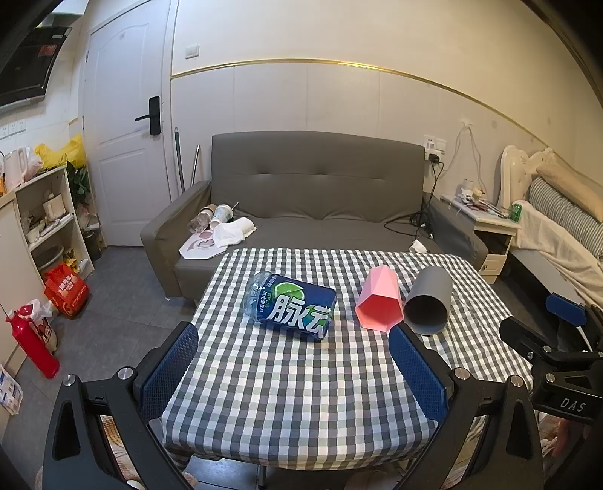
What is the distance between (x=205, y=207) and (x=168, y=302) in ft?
1.710

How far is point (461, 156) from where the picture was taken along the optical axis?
1063 mm

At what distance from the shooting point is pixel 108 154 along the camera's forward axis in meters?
1.130

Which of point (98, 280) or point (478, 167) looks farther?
point (98, 280)

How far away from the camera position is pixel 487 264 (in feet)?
3.460

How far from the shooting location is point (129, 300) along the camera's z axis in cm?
103.8

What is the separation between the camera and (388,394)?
214 mm

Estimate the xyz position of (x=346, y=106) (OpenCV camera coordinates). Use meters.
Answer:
(0.284, -0.797, 1.005)

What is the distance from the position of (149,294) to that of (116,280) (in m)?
0.358

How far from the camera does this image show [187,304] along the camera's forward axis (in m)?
1.046

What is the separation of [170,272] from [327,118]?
1.055 metres

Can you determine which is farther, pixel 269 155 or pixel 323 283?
pixel 269 155

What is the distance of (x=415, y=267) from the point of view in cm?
43.6

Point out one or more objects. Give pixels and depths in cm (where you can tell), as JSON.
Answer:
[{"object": "grey round cup", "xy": [430, 305], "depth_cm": 31.9}, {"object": "grey sofa", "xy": [317, 196], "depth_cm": 113.7}, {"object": "red bottle", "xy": [34, 343]}, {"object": "checked table", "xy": [302, 377], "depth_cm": 24.2}, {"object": "pink faceted cup", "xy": [379, 300], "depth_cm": 28.5}, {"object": "blue drink bottle", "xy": [290, 305], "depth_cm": 26.9}]

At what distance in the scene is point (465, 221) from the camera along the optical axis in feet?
3.270

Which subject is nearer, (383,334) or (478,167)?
(383,334)

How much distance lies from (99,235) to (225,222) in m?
1.328

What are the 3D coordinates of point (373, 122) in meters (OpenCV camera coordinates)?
(0.434, -0.728, 1.036)
